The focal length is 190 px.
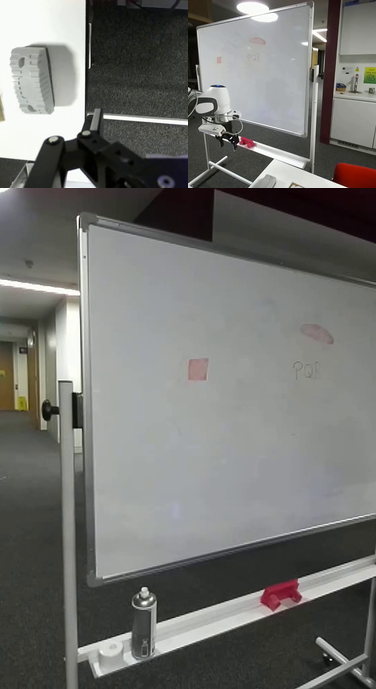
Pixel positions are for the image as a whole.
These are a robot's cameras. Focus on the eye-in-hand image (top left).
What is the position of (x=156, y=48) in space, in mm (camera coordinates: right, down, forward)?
(360, -266, 1063)

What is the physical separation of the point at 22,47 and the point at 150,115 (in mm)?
1046

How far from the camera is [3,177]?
175.3cm

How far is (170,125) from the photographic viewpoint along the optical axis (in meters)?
1.241

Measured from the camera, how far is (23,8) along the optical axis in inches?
14.14

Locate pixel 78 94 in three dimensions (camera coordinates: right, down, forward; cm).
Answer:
(-3.1, 0.1, 41.0)

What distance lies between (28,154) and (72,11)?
1.207ft

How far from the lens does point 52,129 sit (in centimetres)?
46.3

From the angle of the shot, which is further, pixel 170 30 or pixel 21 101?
pixel 170 30

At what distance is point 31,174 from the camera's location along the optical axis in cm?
8.9

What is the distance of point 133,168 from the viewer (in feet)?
0.271

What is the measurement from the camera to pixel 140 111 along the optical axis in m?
1.249

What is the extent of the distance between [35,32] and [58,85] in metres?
0.108

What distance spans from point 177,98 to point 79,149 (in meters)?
1.175

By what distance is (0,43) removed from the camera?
0.395m

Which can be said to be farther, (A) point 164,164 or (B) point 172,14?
(B) point 172,14

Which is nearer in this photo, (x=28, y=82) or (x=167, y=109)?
(x=28, y=82)
